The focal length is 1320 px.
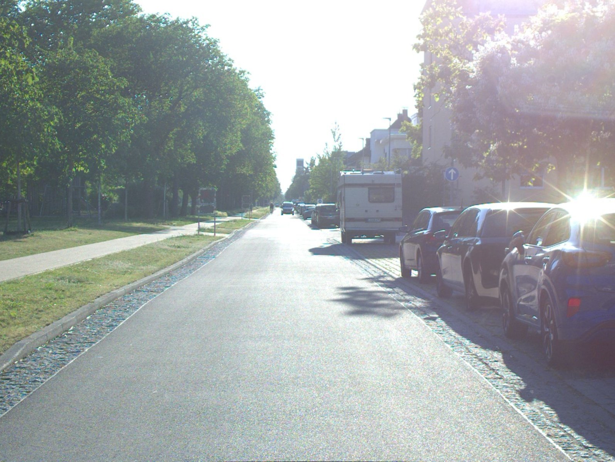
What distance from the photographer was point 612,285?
1147 cm

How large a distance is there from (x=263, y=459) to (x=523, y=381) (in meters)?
4.25

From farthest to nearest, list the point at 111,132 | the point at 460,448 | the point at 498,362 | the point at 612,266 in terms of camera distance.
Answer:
the point at 111,132, the point at 498,362, the point at 612,266, the point at 460,448

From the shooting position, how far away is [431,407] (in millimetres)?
9972

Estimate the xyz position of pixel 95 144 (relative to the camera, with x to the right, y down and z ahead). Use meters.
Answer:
(-8.20, -3.34, 50.97)

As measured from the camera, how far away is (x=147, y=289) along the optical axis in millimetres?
22693

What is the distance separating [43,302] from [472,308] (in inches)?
236

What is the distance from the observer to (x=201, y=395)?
10.2 meters

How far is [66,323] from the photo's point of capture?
15.5m

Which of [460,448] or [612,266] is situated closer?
[460,448]

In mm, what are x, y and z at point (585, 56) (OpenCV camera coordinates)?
(6233, -3878, 29487)

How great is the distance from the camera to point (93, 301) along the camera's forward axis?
1833 centimetres

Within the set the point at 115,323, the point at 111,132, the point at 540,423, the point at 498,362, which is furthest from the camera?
the point at 111,132

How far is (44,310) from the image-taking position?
17.2 m

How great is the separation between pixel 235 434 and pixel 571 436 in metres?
2.32

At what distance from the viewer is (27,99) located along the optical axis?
1697 inches

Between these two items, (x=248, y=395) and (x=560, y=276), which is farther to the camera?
(x=560, y=276)

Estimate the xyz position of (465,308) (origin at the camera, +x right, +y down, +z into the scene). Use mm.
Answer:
(2245, 1094, 18676)

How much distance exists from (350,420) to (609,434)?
1783mm

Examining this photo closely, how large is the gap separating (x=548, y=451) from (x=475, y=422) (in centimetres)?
98

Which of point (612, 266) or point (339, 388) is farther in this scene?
point (612, 266)

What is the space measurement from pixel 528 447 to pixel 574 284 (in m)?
3.37

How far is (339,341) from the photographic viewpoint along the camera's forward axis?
1419 centimetres
